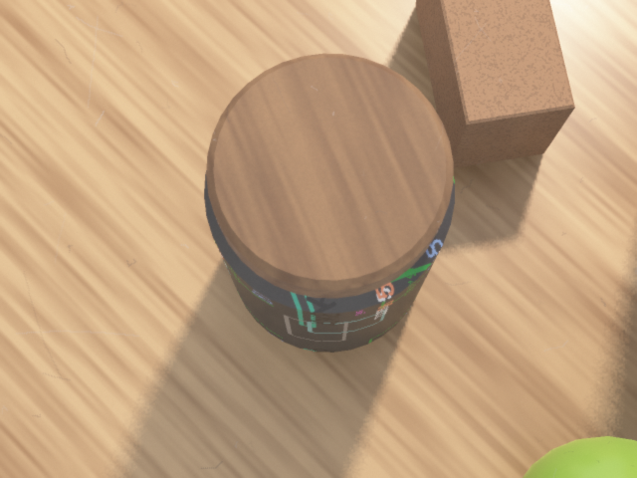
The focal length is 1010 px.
Estimate depth: the jar @ [328, 198]. In metres, please. Just the number.

0.242

Let me know the depth of the surface at [606, 188]. In metres, please. Just the number.

0.354

Please give distance of the surface at [377, 103] from the surface at [94, 398]. In metres, please. Just the number.

0.153

Give an estimate of the distance between the jar @ [328, 198] and the surface at [290, 177]. In metres, please. Just the number.

0.011

Tell me how much more distant the surface at [94, 398] is than the surface at [377, 103]. In metres, please. Just the number.

0.090

